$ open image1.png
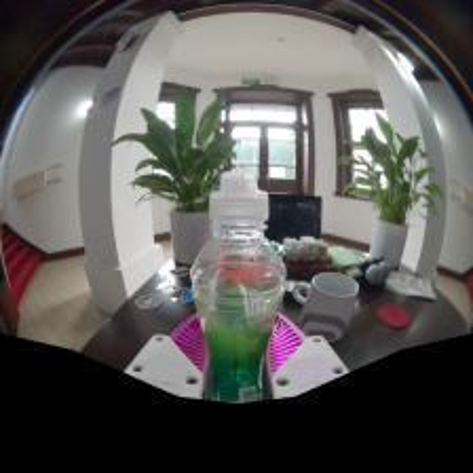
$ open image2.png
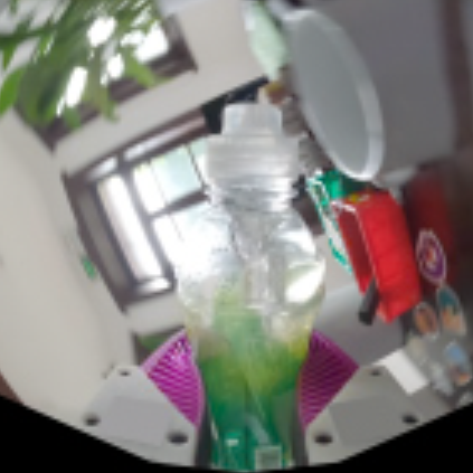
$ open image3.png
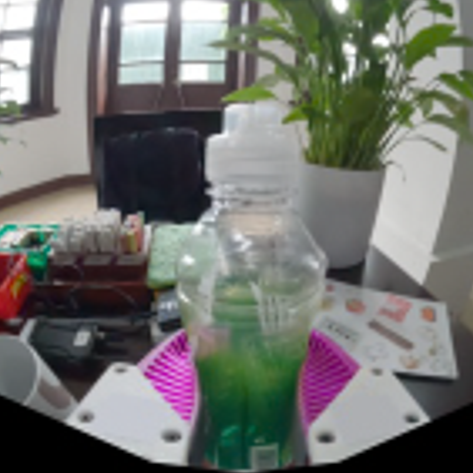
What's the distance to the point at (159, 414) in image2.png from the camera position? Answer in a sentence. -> It's about 0.07 metres away.
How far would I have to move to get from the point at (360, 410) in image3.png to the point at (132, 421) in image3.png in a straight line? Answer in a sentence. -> I'd say 0.07 metres.
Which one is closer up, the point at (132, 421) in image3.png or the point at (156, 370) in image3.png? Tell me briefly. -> Closer: the point at (132, 421) in image3.png
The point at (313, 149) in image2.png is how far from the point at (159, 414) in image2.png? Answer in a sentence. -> The distance is about 0.33 metres.
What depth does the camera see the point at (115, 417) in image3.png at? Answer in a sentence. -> I'd estimate 0.07 metres.
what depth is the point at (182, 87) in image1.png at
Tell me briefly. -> Somewhere near 3.30 metres.
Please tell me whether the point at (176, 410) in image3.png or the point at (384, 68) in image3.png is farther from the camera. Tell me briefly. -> The point at (384, 68) in image3.png.
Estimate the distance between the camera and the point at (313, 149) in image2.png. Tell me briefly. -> 0.34 metres or so.
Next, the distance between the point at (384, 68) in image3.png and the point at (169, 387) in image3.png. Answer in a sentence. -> They're about 0.42 metres apart.
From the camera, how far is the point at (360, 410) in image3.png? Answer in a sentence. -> It's about 0.07 metres away.
